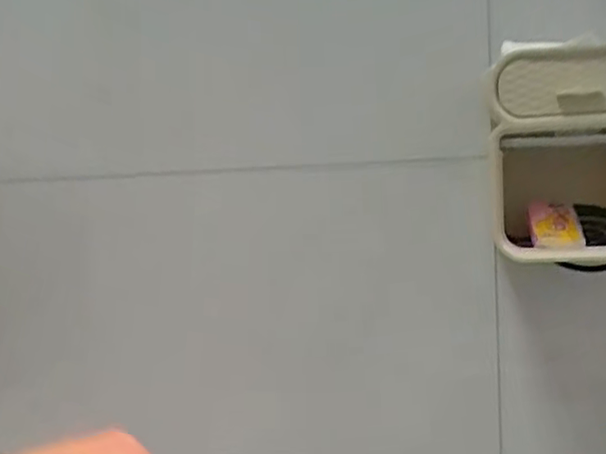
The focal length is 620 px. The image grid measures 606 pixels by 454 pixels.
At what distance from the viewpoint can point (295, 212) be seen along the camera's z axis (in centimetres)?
83.6

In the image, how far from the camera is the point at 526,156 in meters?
0.621

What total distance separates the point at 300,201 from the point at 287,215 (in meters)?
0.040

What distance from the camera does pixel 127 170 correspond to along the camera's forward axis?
90.5 centimetres

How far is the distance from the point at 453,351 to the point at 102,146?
562 mm

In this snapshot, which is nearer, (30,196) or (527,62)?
(527,62)

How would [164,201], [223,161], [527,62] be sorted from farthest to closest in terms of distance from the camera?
[164,201], [223,161], [527,62]

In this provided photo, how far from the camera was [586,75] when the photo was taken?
0.596 meters

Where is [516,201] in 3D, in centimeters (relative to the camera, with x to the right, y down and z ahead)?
(23.8, -2.9, 67.7)

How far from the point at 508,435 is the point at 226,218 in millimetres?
477

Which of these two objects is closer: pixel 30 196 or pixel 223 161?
pixel 223 161

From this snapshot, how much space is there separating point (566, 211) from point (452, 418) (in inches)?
13.08

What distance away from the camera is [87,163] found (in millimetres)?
928

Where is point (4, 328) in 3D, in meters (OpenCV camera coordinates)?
(-0.478, 0.163, 1.024)

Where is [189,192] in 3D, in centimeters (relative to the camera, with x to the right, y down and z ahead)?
(-15.7, -4.7, 86.6)

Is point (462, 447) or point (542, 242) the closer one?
point (542, 242)

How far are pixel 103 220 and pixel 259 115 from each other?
43.5 cm

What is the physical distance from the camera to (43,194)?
3.207 ft

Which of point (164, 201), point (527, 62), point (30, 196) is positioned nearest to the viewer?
point (527, 62)

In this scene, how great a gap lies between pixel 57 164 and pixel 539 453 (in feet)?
2.600

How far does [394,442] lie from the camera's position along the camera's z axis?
83.0cm

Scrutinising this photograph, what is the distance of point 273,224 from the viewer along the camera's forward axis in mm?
860

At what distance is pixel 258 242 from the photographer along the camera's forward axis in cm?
90.3
